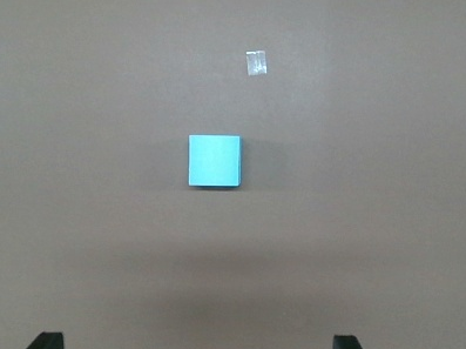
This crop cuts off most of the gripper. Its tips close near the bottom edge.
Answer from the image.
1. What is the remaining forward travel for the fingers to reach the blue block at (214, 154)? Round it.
38 cm more.
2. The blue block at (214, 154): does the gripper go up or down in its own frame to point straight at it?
The gripper should go up.
